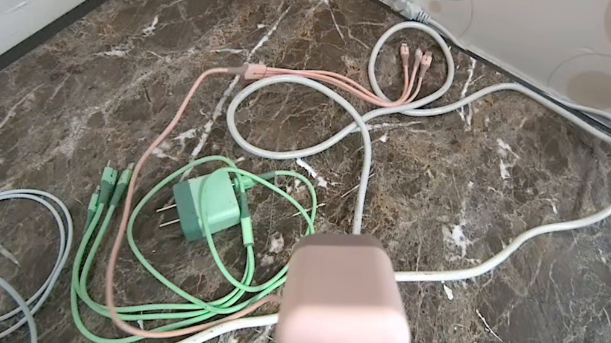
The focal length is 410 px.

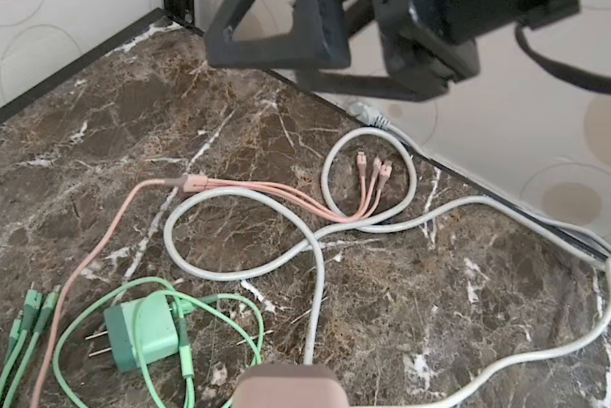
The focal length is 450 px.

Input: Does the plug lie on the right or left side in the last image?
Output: left
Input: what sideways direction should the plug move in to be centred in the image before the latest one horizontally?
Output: right
